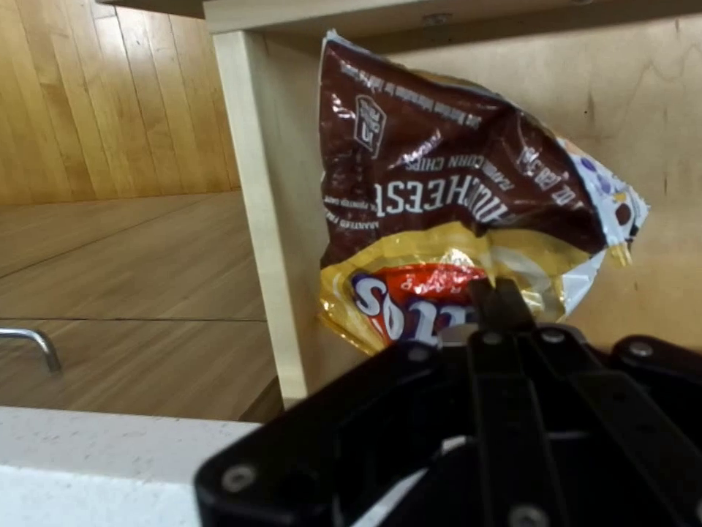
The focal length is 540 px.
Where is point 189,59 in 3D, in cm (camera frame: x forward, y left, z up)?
(105.6, 30.6, 39.0)

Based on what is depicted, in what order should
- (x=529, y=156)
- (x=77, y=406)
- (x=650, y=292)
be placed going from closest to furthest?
(x=529, y=156), (x=650, y=292), (x=77, y=406)

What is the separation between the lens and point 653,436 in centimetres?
8.4

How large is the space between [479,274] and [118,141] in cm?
115.9

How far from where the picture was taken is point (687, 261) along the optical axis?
0.243 meters

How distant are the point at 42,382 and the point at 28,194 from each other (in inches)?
42.76

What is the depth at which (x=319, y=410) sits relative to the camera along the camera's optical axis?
103mm

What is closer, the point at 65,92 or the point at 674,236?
the point at 674,236

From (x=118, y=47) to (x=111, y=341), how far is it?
2.945 ft

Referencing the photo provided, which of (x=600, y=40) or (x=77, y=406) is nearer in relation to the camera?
(x=600, y=40)

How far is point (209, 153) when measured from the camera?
109.6cm

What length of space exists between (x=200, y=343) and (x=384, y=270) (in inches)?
10.12

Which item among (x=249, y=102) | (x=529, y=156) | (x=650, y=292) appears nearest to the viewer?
(x=529, y=156)

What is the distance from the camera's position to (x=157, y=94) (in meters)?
1.101

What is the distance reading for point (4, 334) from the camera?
385 millimetres

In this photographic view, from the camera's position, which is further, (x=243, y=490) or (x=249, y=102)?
(x=249, y=102)

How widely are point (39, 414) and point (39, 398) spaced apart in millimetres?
104

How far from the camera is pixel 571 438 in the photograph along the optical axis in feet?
0.314

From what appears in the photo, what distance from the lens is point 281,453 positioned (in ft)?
0.304

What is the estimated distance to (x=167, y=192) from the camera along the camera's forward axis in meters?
1.156

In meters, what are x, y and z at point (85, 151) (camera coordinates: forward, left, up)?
(1.195, 0.562, 0.240)

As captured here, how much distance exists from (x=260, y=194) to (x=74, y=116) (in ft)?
3.743

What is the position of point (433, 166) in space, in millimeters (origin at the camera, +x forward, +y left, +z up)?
(155, -24, 28)
